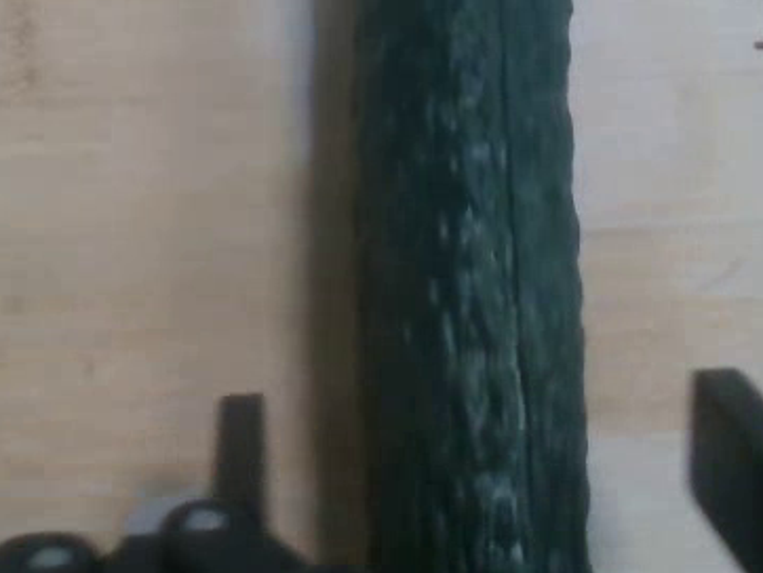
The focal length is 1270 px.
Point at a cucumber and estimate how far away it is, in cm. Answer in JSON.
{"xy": [468, 291], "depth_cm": 20.7}
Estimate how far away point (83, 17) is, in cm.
25.7
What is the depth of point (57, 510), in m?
0.22
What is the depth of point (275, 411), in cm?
22.9
